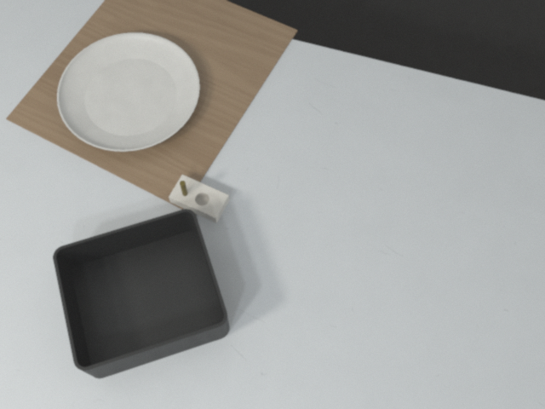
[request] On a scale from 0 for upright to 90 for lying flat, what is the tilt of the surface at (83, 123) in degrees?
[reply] 69
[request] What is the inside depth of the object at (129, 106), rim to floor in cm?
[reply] 1.6
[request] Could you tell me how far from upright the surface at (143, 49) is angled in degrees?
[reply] 69
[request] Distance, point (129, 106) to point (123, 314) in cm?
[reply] 28.0
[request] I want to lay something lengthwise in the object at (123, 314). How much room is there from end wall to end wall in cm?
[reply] 15.4
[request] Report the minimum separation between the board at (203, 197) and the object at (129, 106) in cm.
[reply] 5.3
